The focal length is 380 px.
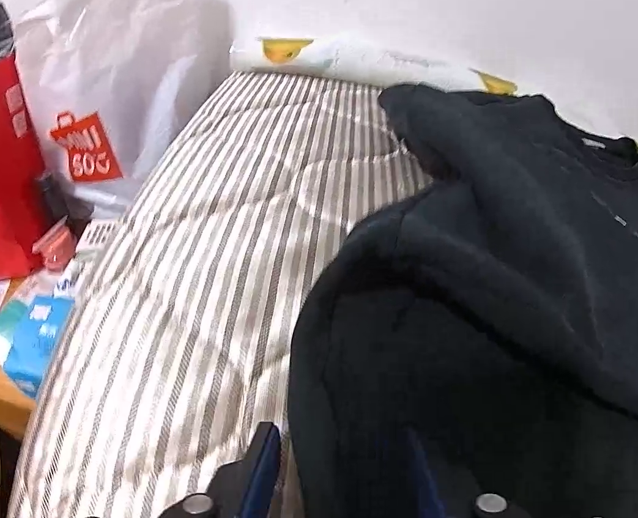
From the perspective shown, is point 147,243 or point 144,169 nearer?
point 147,243

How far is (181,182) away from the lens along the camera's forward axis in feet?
0.770

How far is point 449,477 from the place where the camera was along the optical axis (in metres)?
0.079

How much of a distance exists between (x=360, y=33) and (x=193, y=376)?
1.384 ft

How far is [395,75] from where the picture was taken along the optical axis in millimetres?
375

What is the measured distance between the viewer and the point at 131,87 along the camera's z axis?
337 millimetres

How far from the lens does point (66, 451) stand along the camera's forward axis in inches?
4.41

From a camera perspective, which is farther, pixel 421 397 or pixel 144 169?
pixel 144 169

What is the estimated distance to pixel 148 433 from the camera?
124 mm

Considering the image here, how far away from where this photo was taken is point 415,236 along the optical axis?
5.78 inches

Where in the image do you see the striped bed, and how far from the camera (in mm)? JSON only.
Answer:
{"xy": [202, 291], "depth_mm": 174}

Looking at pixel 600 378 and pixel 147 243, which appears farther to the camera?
pixel 147 243

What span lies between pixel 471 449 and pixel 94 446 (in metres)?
0.146

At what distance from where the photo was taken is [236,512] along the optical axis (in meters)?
0.068

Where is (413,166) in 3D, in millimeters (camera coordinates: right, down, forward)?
(69, -72, 275)

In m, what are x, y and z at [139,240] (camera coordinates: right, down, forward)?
(-0.101, -0.014, 0.196)

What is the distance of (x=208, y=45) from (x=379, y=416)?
1.433 ft

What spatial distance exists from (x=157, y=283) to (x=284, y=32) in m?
0.371

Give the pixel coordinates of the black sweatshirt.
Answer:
(563, 291)
